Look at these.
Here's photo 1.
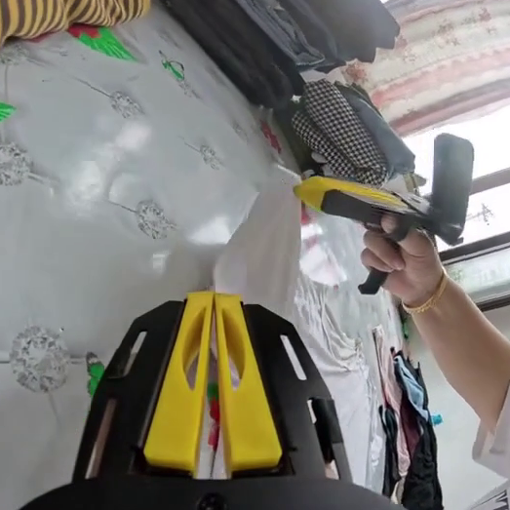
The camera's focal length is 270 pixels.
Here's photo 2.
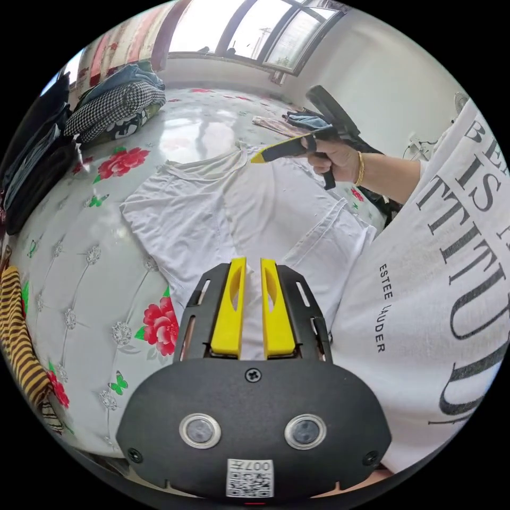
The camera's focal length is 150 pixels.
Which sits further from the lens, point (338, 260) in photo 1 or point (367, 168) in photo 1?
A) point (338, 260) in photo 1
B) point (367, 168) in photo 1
A

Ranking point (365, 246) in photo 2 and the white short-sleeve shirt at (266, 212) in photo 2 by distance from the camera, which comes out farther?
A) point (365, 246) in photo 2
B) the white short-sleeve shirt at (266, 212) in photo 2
A

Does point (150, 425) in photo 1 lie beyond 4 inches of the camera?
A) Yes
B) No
B

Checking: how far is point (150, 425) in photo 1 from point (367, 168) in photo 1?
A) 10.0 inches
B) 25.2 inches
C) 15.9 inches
B

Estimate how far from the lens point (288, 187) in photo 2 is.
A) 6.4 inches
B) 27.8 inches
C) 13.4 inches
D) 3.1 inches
C

